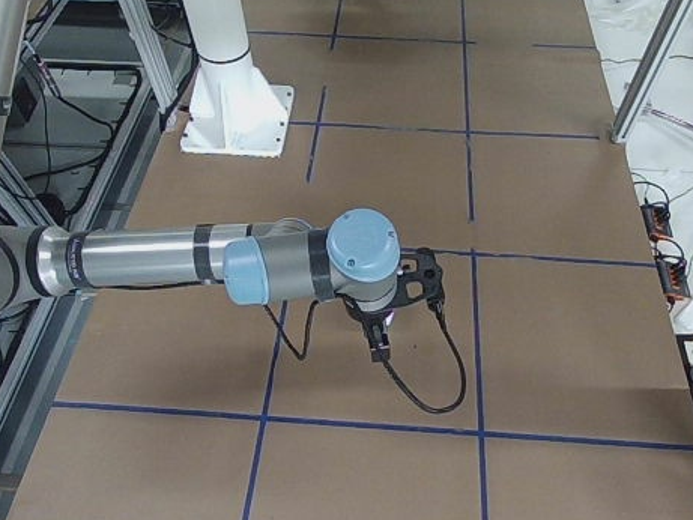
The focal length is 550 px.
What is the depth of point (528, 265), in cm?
122.4
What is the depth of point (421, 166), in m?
1.396
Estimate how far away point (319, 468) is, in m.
0.972
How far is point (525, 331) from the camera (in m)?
1.128
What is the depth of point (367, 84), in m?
1.583
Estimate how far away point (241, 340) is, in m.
1.115
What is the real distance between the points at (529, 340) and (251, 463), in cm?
58.6
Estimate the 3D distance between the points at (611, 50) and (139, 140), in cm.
206.2
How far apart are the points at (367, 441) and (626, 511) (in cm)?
45.2
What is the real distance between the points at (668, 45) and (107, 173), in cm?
213.6
